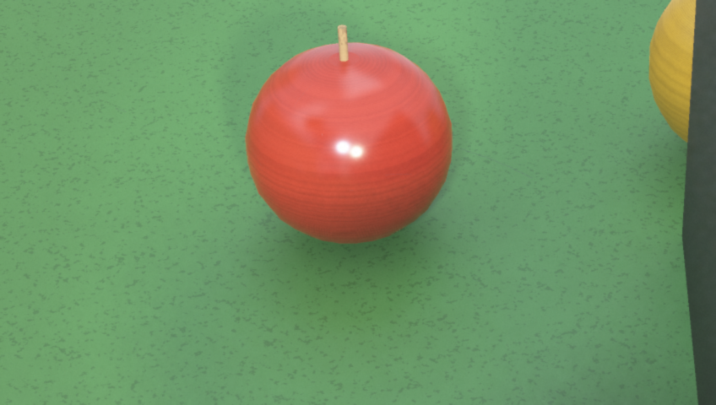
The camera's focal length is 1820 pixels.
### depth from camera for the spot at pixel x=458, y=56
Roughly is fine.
622 millimetres.

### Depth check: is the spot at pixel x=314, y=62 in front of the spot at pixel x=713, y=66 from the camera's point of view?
No.

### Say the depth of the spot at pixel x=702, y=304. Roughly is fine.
456 millimetres.

